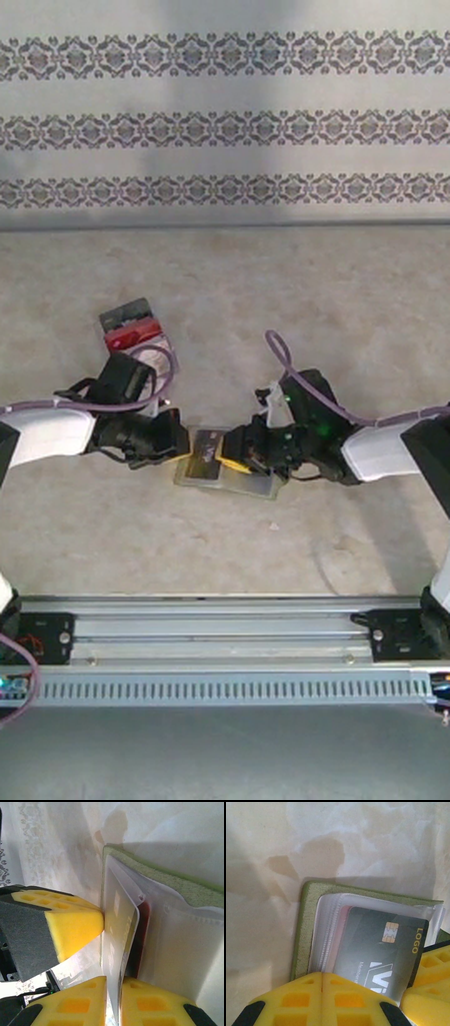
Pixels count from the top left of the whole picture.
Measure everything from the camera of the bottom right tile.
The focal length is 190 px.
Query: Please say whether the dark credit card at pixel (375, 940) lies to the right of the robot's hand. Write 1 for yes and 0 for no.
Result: 1
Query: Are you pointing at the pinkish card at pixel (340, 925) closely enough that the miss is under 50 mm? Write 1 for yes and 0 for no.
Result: 1
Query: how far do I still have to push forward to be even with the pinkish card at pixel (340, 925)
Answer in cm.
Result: roughly 0.9 cm
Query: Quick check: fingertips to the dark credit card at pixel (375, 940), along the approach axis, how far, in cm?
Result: roughly 1.4 cm
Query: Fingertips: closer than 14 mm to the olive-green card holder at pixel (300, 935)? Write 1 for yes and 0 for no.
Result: 0
